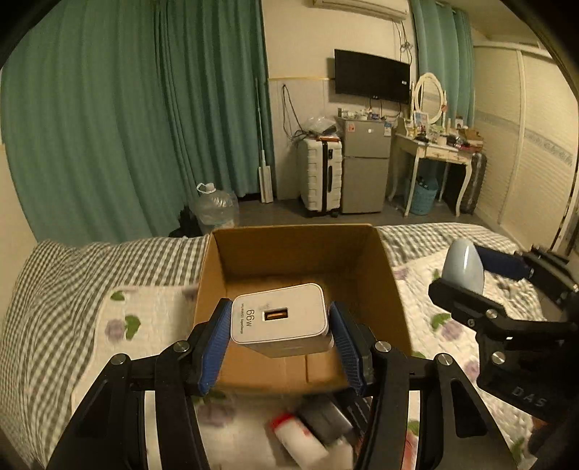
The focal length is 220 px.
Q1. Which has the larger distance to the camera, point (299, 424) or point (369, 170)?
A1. point (369, 170)

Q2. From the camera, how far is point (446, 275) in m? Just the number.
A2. 0.11

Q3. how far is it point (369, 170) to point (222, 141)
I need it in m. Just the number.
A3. 1.34

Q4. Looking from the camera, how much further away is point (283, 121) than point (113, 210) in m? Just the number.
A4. 0.73

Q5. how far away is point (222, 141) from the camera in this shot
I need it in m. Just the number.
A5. 1.87

